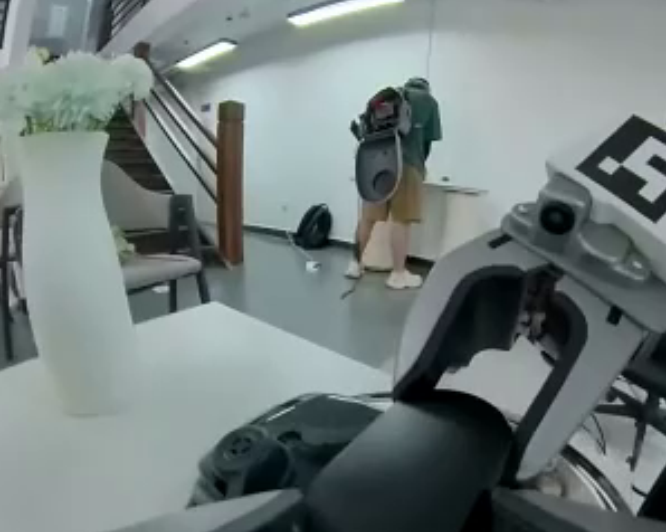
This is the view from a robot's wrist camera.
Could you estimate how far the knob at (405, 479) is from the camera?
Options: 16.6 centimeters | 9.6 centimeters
9.6 centimeters
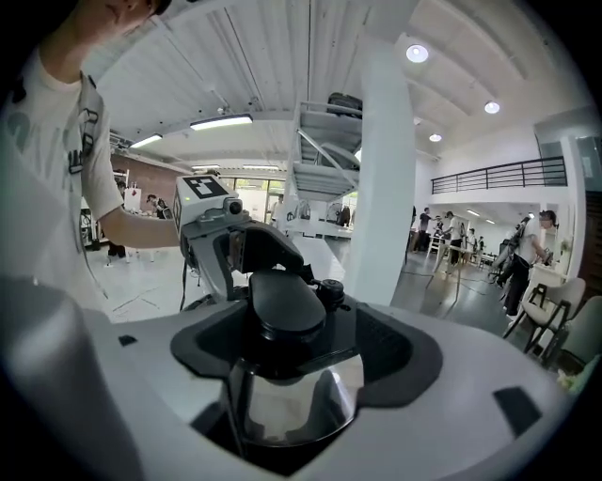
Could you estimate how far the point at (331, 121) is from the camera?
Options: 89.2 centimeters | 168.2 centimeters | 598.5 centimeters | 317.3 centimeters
89.2 centimeters
